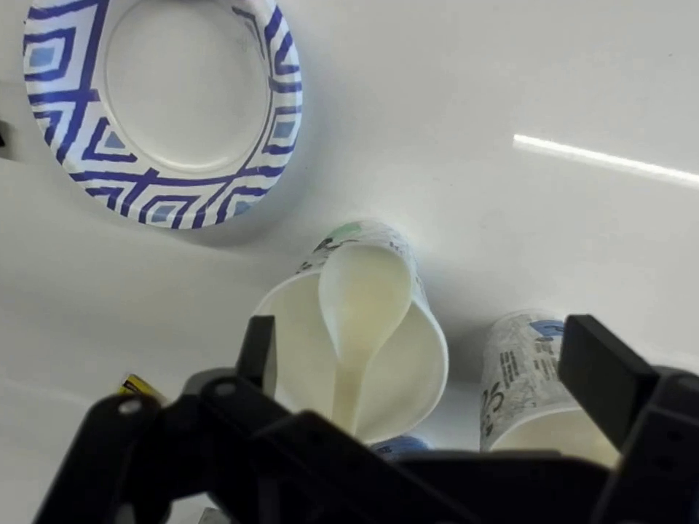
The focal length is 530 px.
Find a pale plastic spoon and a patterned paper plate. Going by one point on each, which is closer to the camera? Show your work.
Pale plastic spoon: at (365, 281), depth: about 20.1 cm
Patterned paper plate: at (164, 78), depth: about 30.4 cm
Comparison: 20.1 < 30.4
Answer: pale plastic spoon
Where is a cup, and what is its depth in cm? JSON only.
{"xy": [407, 372], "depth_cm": 24.7}
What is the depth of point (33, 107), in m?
0.285
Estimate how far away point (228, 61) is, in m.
0.295
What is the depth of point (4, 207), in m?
0.357
